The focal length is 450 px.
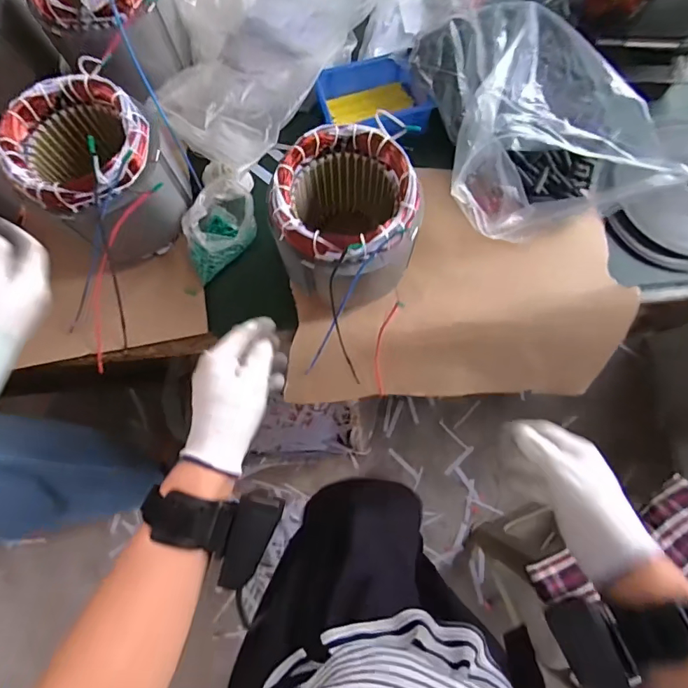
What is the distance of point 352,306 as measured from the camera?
0.56 metres

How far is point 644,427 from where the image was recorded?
4.385 feet

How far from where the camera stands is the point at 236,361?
15.34 inches

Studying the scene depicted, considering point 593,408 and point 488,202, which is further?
point 593,408

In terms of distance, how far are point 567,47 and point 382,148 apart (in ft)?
1.02

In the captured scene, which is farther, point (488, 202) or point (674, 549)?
point (674, 549)

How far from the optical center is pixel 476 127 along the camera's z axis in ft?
1.55

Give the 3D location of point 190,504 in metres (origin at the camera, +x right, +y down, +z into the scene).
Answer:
(-0.112, 0.117, 0.336)

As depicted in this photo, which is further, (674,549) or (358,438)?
(358,438)

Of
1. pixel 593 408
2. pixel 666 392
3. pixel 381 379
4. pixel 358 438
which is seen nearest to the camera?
pixel 381 379

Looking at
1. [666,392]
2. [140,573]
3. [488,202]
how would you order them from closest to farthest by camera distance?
[140,573]
[488,202]
[666,392]

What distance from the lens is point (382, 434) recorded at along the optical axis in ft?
4.32

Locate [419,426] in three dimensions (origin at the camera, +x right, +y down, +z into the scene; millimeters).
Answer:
(222, 241, 1328)

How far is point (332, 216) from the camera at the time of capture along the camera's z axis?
0.58m

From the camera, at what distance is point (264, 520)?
35.3 cm

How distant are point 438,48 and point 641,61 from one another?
30.1 centimetres

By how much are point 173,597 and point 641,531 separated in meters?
0.33

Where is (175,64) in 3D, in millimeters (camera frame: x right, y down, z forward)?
(-225, -375, 604)

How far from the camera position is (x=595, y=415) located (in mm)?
1367

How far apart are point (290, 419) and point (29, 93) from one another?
2.767 ft

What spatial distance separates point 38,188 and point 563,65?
604 mm

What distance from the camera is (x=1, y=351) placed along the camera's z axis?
364 mm

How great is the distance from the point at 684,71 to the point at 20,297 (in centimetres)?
84.4
